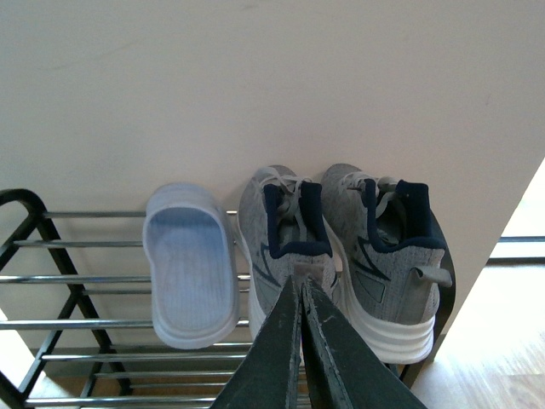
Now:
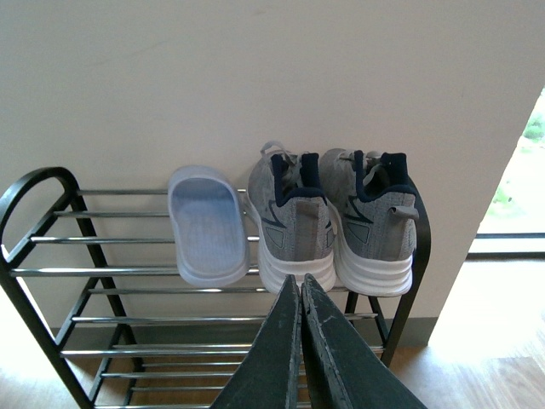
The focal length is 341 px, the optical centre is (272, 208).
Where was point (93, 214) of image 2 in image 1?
[62, 243]
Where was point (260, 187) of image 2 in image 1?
[251, 218]
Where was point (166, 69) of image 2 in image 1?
[140, 75]
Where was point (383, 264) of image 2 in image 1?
[401, 328]
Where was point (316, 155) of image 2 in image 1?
[319, 186]
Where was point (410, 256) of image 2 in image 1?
[433, 316]
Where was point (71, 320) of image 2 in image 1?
[41, 359]
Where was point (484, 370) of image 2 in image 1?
[494, 389]
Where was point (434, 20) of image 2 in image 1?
[457, 16]
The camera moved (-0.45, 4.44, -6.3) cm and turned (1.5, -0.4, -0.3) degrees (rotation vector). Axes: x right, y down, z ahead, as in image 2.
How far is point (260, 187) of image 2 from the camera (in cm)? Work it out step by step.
Match in image 1: (251, 218)
Lens distortion: small
With the camera's turn undone = (251, 218) rotated by (-1.5, 0.4, 0.3) degrees = (253, 227)
Disparity in y = 227 − 187 = 40 px
Pixels from centre = 227 − 208 = 19 px
Depth = (focal length × move down − pixels from centre × move ahead) / disparity = (341 × 4.44 − 19 × (-6.3)) / 40 = (1514.04 − (-119.7)) / 40 = 1633.74 / 40 = 40.8 cm
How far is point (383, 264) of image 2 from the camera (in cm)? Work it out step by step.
Match in image 1: (401, 328)
Lens distortion: small
With the camera's turn undone = (401, 328) rotated by (-1.5, 0.4, 0.3) degrees = (404, 339)
Disparity in y = 339 − 264 = 75 px
Pixels from centre = 339 − 208 = 131 px
Depth = (focal length × move down − pixels from centre × move ahead) / disparity = (341 × 4.44 − 131 × (-6.3)) / 75 = (1514.04 − (-825.3)) / 75 = 2339.34 / 75 = 31.2 cm
